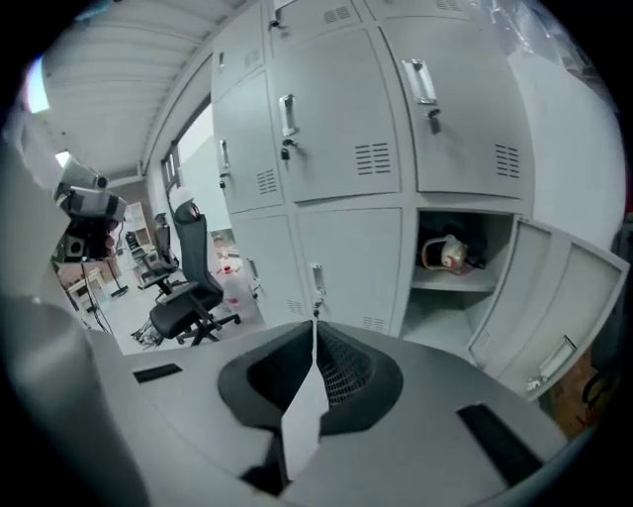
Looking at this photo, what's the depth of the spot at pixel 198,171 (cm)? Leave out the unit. 174.7
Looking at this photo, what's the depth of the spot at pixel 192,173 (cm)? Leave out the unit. 184.1
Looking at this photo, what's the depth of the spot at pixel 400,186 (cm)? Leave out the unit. 26.3
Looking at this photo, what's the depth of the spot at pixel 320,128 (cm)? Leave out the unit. 27.4
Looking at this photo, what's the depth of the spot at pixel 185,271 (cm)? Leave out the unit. 103.5
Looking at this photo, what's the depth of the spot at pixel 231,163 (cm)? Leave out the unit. 43.3
